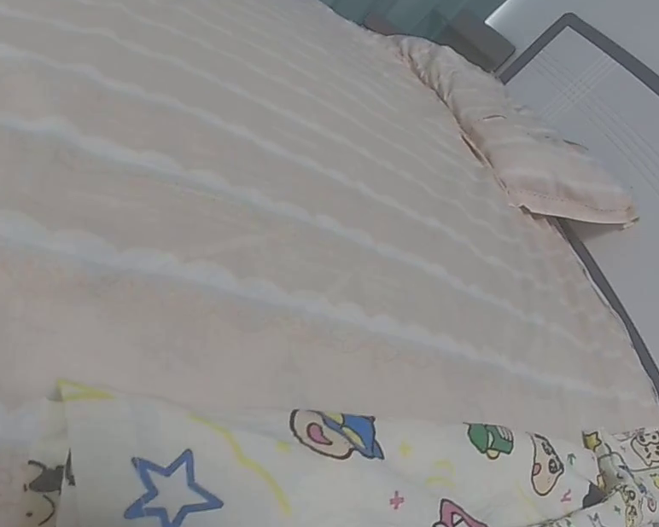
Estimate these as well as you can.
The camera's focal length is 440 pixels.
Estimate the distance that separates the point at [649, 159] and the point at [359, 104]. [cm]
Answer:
Approximately 81.7cm.
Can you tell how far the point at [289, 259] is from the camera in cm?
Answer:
Approximately 24.7cm.
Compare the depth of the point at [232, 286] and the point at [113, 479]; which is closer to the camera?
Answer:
The point at [113, 479].
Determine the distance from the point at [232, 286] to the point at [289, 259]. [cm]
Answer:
Approximately 5.0cm.
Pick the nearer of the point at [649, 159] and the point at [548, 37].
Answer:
The point at [649, 159].
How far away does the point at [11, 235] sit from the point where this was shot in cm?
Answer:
Approximately 14.8cm.
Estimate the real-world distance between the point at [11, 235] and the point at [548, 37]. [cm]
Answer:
Approximately 157.0cm.
